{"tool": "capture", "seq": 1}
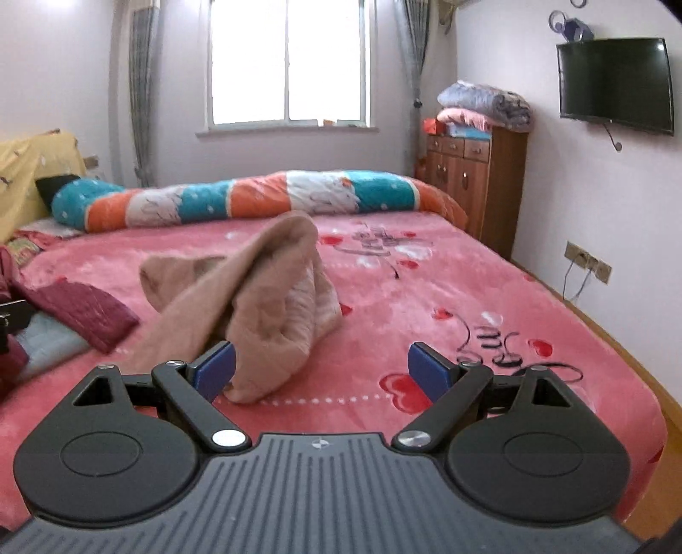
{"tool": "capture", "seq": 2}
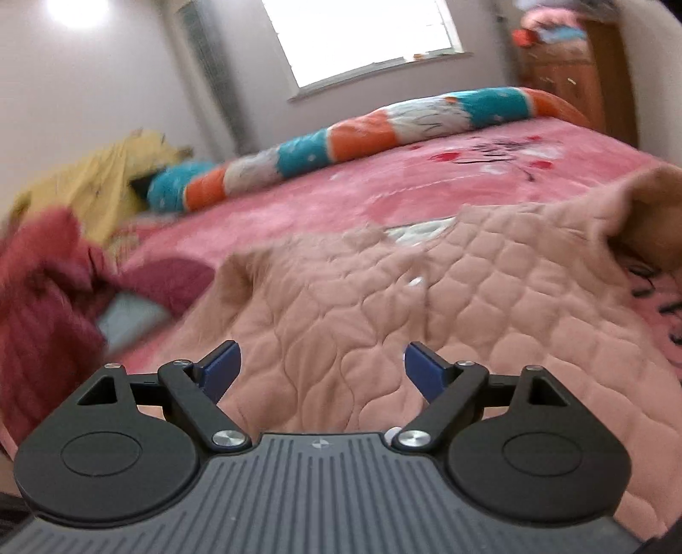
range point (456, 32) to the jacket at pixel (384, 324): 2.40 m
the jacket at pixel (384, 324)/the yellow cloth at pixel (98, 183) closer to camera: the jacket
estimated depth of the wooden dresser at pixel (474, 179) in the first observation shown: 1.69 m
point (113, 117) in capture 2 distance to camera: 1.47 m
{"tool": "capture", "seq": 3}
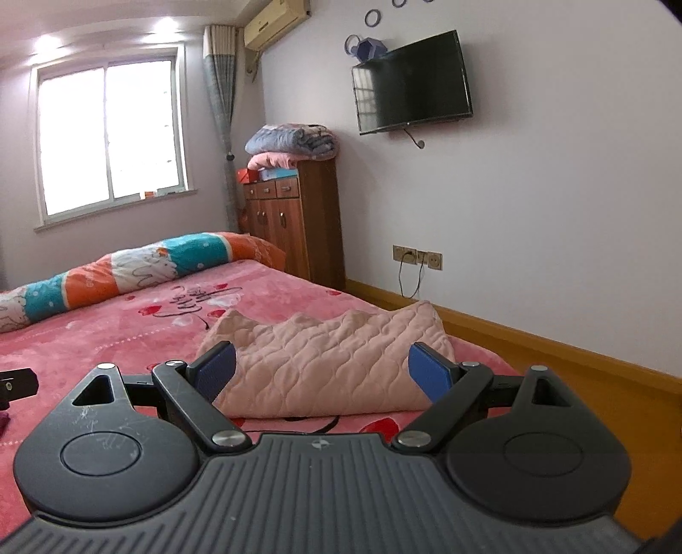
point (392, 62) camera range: 1.24 m
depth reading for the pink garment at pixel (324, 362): 0.45 m
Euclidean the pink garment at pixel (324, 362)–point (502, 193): 1.12 m
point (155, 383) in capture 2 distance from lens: 0.08 m
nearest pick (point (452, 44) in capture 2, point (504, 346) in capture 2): point (504, 346) in capture 2
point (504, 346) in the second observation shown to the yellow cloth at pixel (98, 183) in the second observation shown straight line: 1.73 m
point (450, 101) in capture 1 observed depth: 1.63 m
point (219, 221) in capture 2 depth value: 0.76 m
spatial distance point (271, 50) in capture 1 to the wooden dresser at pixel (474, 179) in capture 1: 2.12 m
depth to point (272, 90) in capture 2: 2.13 m
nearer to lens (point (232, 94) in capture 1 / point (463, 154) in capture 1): point (463, 154) in capture 1
